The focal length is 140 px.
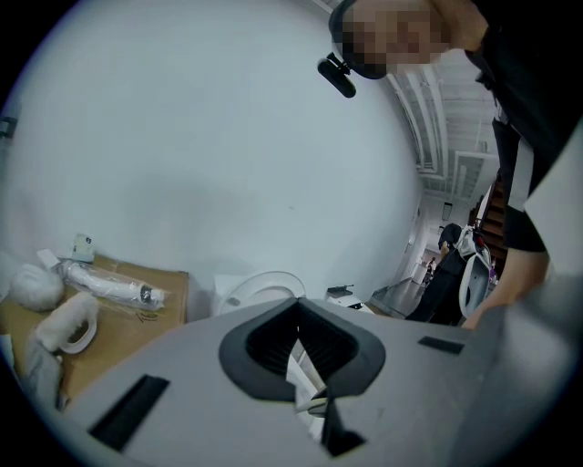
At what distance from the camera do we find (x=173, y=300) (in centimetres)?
32.4

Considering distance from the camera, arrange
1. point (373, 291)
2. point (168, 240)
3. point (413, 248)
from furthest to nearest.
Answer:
point (413, 248), point (373, 291), point (168, 240)

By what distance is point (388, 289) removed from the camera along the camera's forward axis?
2452 millimetres

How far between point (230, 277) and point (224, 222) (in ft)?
0.713

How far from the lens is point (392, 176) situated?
1.188 meters

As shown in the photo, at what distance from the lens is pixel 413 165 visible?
1.564 metres

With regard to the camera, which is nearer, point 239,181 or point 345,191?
point 239,181

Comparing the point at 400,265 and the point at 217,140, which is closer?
the point at 217,140

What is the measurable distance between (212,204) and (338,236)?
2.540ft

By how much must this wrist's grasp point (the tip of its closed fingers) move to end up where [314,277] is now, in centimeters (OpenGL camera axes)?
(14.1, -25.8, -79.5)

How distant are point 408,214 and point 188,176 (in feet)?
8.792

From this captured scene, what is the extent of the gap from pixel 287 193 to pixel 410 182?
209.2 centimetres

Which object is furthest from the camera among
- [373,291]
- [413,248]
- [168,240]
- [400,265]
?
[413,248]

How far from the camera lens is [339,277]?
1.084 metres

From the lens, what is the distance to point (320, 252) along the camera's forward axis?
0.860 m

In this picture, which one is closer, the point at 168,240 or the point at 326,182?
the point at 168,240

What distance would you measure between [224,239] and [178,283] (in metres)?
0.247

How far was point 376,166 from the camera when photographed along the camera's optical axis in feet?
3.218

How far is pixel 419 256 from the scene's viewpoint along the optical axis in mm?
3683

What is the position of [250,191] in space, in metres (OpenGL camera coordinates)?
(-0.172, 0.165, -0.540)

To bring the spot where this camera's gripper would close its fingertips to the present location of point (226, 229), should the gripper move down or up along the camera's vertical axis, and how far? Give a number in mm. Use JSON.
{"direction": "up", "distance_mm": 65}

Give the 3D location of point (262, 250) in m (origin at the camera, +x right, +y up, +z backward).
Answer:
(-0.142, -0.086, -0.639)

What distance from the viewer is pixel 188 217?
17.15 inches

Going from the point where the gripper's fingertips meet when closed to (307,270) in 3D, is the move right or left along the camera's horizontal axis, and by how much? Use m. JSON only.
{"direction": "right", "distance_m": 0.084}

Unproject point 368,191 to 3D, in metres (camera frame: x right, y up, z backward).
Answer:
(0.602, 0.320, -0.993)

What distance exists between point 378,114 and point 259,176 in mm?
1214

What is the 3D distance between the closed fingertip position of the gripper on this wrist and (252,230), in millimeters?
515
